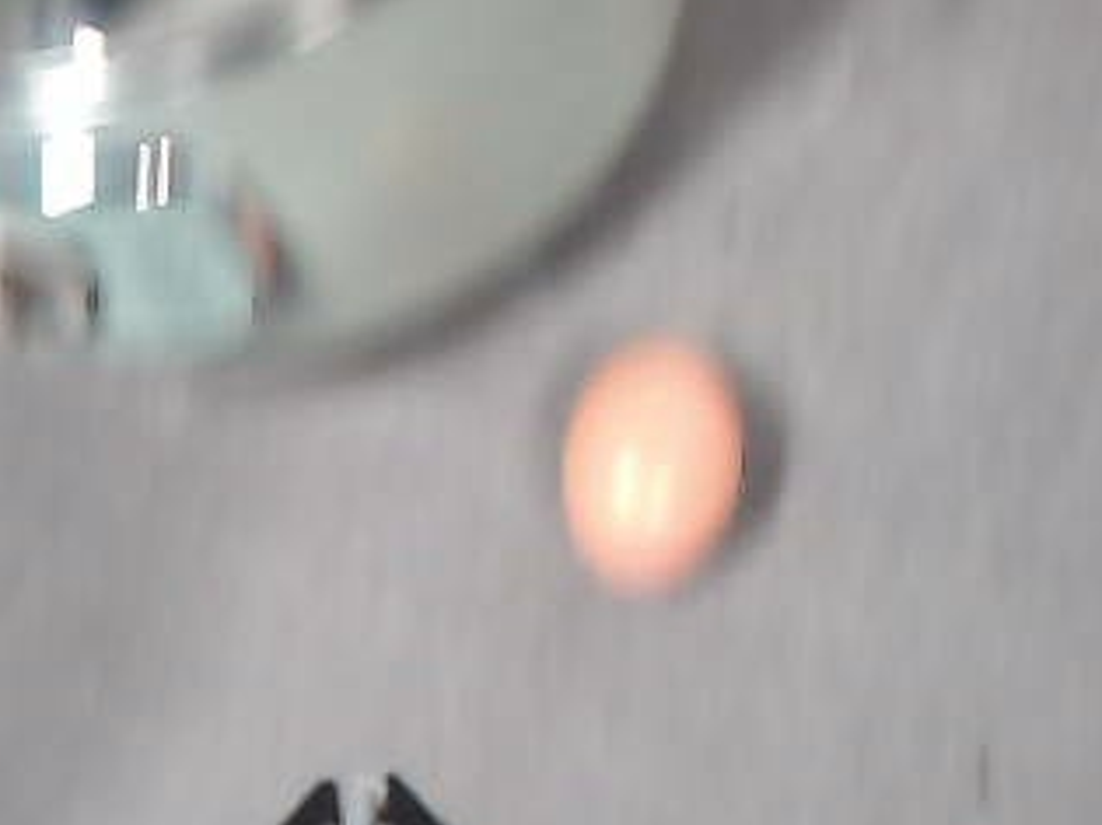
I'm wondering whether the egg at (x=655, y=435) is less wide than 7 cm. Yep
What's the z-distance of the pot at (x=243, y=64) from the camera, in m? 0.327 m
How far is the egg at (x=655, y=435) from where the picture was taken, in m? 0.373 m
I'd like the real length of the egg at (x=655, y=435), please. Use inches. 2.5 in
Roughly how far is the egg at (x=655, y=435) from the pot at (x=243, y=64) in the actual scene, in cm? 12.8 cm
